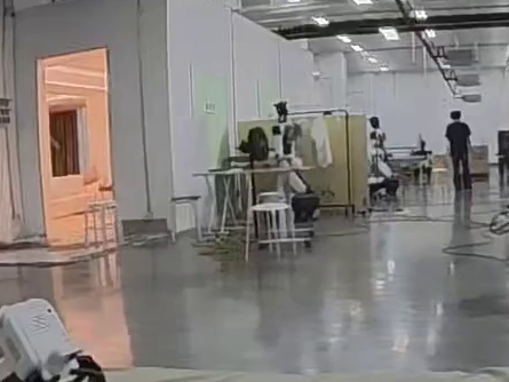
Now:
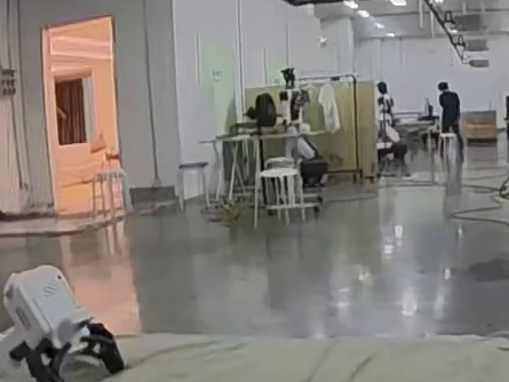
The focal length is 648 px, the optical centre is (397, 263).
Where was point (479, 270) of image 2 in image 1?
[470, 305]
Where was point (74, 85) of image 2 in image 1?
[69, 115]
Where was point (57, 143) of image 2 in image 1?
[51, 174]
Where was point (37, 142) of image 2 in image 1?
[30, 172]
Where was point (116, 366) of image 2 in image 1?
out of view
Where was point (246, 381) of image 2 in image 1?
out of view
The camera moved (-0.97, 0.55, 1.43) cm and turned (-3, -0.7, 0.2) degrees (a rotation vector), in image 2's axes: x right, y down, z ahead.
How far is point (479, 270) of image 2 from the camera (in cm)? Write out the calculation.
Same point in image 1: (470, 305)
Lens distortion: small
Corrected for the turn = (470, 305) rotated by (3, 0.7, -0.2) degrees = (478, 271)
Parallax in x = 478 - 479 = -1 px, too small to triangulate
Estimated depth ≈ 364.8 cm
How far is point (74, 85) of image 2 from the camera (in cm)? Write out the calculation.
Same point in image 1: (69, 115)
Lens distortion: too large to triangulate
Estimated depth ≈ 684.0 cm
